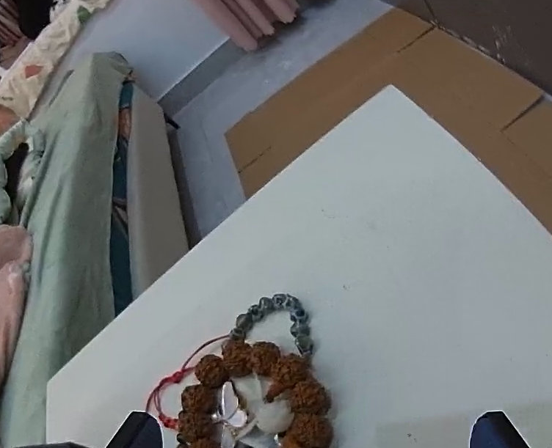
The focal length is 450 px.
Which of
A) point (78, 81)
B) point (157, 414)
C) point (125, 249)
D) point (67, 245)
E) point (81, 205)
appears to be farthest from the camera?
point (78, 81)

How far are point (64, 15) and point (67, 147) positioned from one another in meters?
0.873

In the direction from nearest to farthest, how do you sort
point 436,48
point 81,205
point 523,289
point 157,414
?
point 523,289
point 157,414
point 81,205
point 436,48

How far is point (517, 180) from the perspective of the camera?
2.315ft

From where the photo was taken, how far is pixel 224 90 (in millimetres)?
1632

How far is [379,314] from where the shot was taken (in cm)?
22.7

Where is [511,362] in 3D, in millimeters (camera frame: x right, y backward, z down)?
(102, -169, 57)

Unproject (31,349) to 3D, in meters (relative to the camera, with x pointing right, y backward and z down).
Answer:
(-0.321, -0.510, 0.149)

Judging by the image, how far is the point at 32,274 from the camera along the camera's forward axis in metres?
0.641

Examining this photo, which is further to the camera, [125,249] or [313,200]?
[125,249]

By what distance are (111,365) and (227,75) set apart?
4.965ft

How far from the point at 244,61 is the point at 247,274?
1.532 metres

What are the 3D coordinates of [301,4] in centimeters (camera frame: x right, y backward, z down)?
(8.3, -164.2, -87.7)

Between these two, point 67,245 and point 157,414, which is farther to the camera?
point 67,245

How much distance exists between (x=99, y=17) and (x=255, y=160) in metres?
0.882

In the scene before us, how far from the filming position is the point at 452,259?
21.6 centimetres

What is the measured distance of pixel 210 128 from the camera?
1.524m

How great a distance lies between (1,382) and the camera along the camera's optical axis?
0.514 m

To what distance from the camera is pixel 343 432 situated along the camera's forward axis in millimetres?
204

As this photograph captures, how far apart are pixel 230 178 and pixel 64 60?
0.880m

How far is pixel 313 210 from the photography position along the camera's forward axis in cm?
30.1

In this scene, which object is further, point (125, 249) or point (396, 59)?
point (396, 59)

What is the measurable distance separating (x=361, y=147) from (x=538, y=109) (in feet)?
2.143
